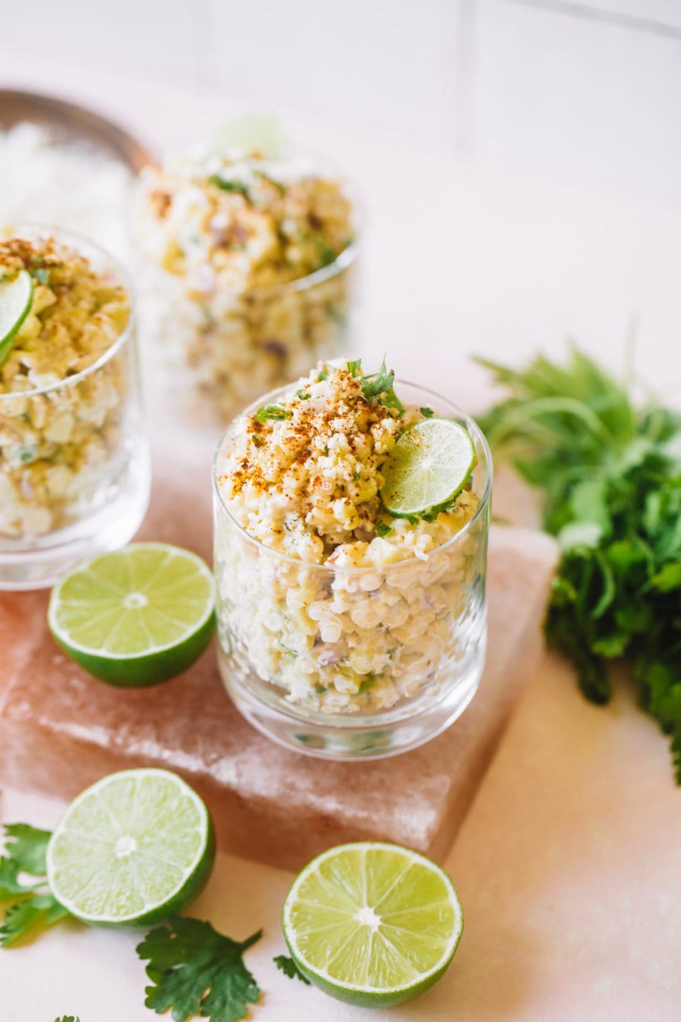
- Is the glass of corn salad located at (345, 571) at less than 200 mm from the camera? Reply YES or NO.
= NO
- Camera-to-green lime located at (373, 923) range? Use millimeters. Just the number.
= 498
- Is the glass base located at (352, 728) in excess of 200 mm from the lens? Reply YES or NO.
= YES
- Depth check: is point (445, 784) in front of point (535, 380) from the camera's point of view? Reply YES or NO.
= YES
- As seen in the photo, which lies farther from the camera: point (575, 680) or point (366, 742)?
= point (575, 680)
